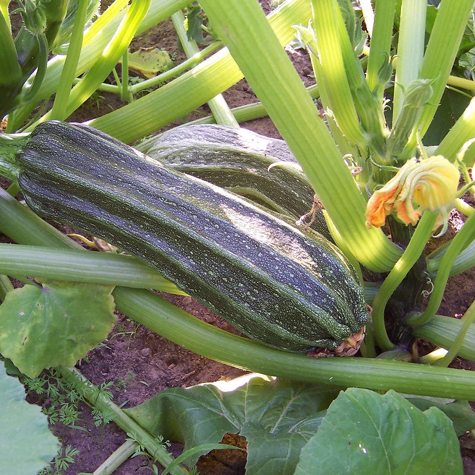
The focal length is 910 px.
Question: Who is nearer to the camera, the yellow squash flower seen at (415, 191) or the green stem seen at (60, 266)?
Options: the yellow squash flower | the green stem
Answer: the yellow squash flower

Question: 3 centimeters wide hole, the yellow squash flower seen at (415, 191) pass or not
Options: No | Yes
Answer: No

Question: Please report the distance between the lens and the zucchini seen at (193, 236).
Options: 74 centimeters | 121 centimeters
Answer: 74 centimeters

